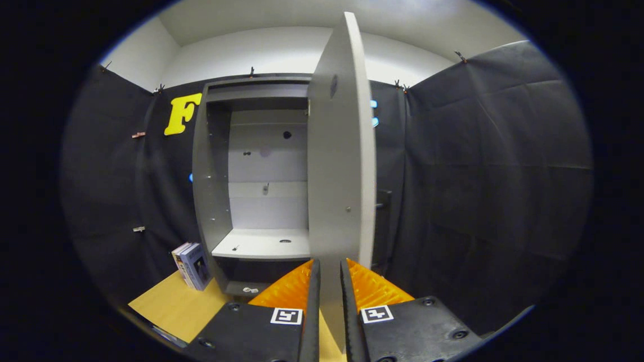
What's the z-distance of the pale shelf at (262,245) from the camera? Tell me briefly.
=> 56.5 cm from the camera.
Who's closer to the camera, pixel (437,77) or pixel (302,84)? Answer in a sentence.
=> That would be pixel (302,84).
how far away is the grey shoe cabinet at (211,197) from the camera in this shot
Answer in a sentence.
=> It's 53.7 cm away.
